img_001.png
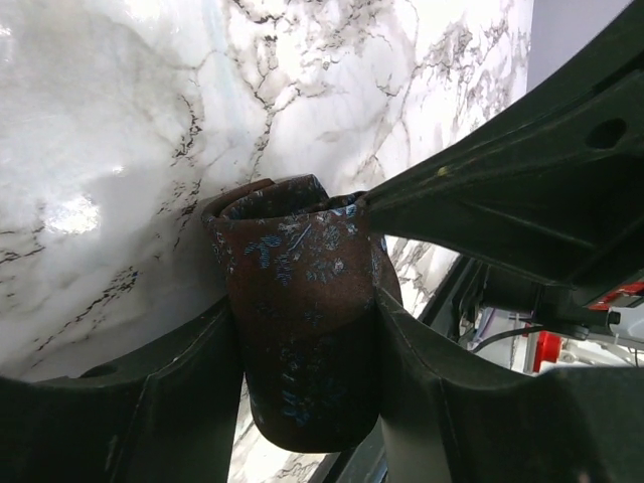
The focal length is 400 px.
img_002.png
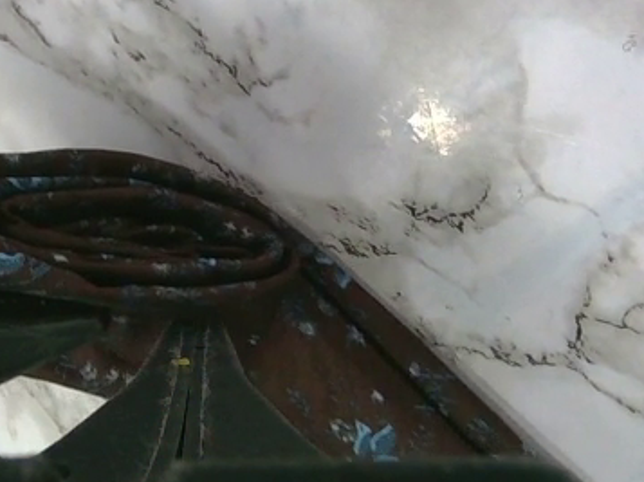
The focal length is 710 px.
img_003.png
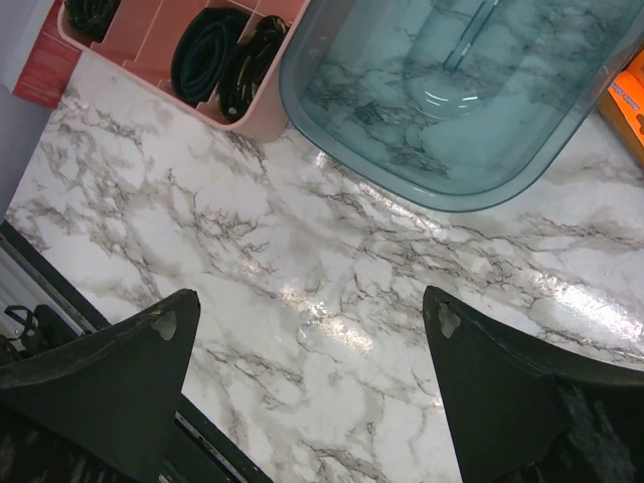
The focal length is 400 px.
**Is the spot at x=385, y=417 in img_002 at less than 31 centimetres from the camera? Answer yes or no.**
yes

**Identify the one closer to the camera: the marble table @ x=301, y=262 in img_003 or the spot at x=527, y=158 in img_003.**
the spot at x=527, y=158 in img_003

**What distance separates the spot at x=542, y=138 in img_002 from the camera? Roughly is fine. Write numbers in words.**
fourteen centimetres

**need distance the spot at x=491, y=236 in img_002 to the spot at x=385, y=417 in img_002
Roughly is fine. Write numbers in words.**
five centimetres

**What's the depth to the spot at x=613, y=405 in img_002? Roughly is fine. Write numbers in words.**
sixteen centimetres

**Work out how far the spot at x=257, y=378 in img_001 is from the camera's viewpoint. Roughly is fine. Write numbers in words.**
twelve centimetres

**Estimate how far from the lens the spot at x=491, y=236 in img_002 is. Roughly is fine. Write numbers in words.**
fifteen centimetres

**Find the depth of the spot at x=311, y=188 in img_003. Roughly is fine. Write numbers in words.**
forty-three centimetres

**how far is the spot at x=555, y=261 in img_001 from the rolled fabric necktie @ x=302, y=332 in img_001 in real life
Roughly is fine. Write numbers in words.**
ten centimetres

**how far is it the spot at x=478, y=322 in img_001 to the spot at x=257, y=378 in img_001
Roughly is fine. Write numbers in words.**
forty-five centimetres

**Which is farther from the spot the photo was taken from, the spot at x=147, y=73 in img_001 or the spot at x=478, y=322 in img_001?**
the spot at x=478, y=322 in img_001

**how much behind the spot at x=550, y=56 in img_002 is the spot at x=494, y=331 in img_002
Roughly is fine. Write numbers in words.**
two centimetres

